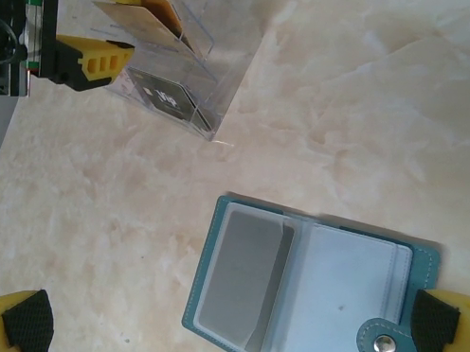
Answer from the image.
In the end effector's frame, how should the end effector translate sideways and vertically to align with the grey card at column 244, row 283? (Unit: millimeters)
Right by 10mm; down by 111mm.
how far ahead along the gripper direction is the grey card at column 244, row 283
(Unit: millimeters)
About 129mm.
